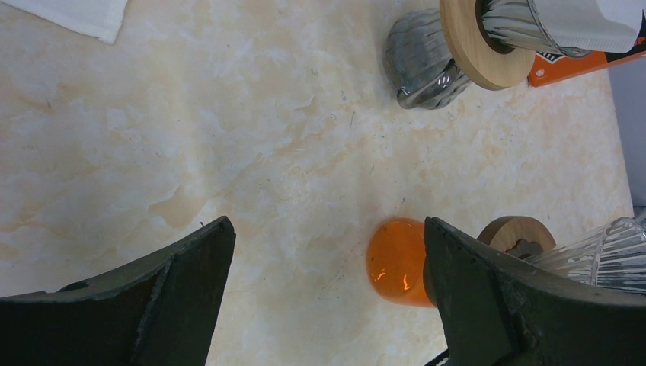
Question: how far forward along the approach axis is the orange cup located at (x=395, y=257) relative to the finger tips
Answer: About 7.1 cm

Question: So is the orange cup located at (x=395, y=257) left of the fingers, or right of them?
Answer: Right

